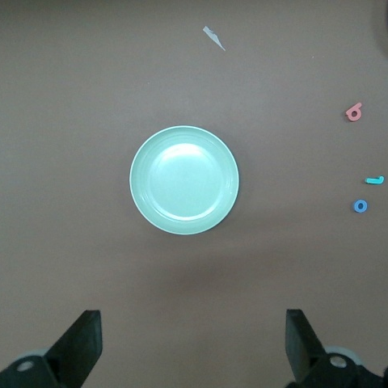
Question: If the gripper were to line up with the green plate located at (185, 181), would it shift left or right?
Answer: left

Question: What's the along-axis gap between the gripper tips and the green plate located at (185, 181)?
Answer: 0.430 m

